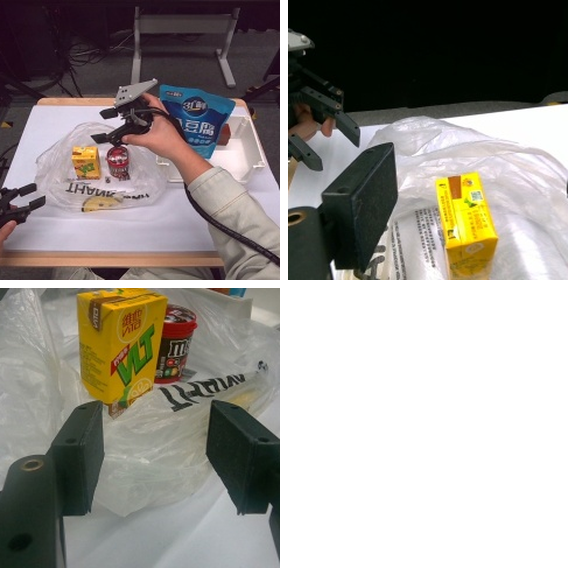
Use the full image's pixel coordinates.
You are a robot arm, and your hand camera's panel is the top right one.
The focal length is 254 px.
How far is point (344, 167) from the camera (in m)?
0.369
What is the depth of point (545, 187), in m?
0.252
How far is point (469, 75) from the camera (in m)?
1.236
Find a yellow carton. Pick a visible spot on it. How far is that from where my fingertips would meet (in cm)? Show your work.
Where the fingertips would meet: at (481, 159), depth ≈ 11.2 cm
Yellow carton: at (466, 230), depth ≈ 19.0 cm
Forward = object depth − fingertip depth = 19.0 − 11.2 = 7.8 cm
Right of the fingertips ≈ -0.5 cm
Down from the fingertips ≈ 5.9 cm
Distance = √(forward² + right² + down²) = √(7.8² + (-0.5)² + 5.9²) = 9.8 cm
